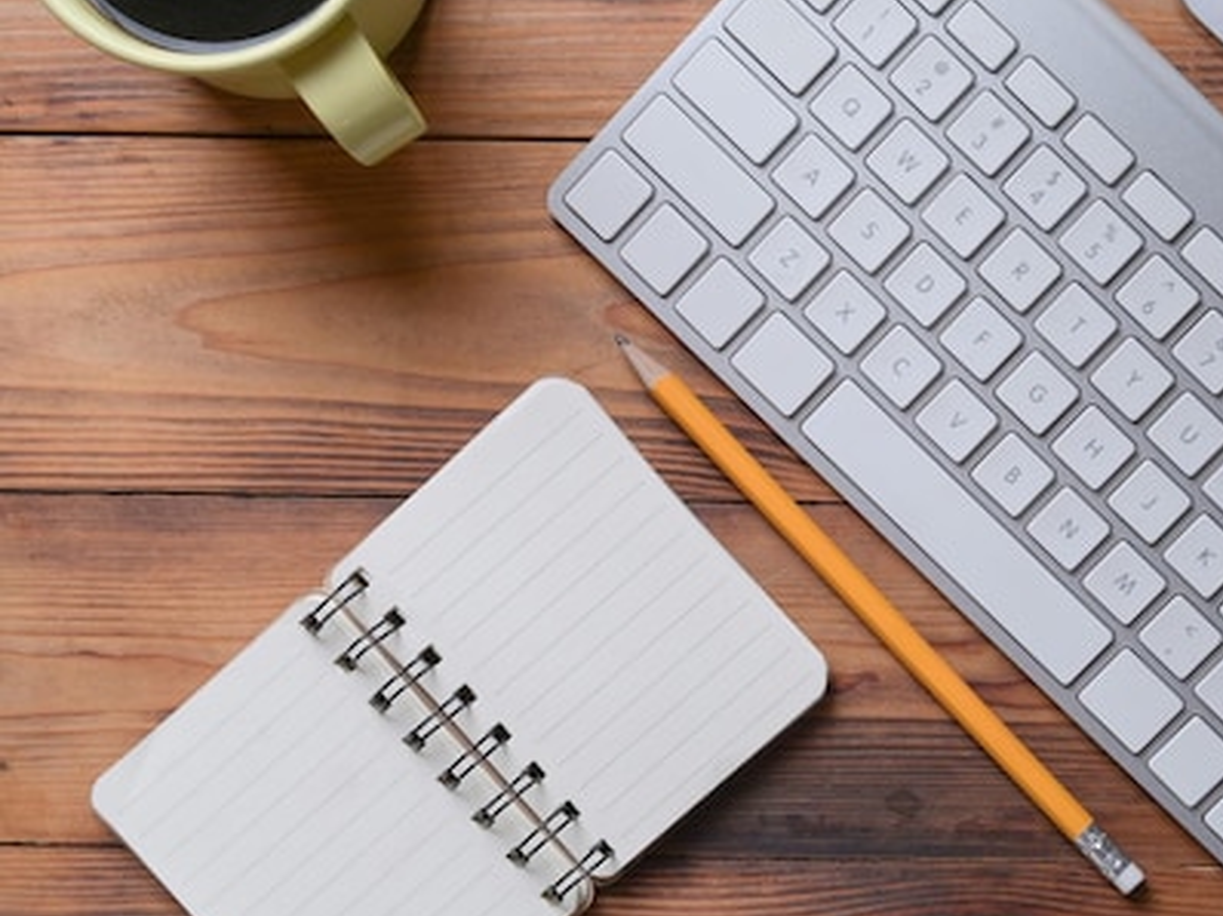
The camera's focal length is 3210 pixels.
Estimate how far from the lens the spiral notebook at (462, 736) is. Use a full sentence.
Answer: From where the picture was taken, the spiral notebook at (462, 736) is about 788 millimeters away.
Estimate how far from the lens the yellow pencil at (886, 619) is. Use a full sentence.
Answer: From where the picture was taken, the yellow pencil at (886, 619) is about 795 millimeters away.
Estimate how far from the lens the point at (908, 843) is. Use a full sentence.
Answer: From where the picture was taken, the point at (908, 843) is about 805 millimeters away.
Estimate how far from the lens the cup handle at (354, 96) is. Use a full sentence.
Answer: From where the picture was taken, the cup handle at (354, 96) is about 734 millimeters away.
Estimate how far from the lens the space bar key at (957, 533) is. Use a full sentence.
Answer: From where the picture was taken, the space bar key at (957, 533) is about 783 millimeters away.
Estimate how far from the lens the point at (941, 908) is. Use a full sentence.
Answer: From where the picture was taken, the point at (941, 908) is about 804 millimeters away.
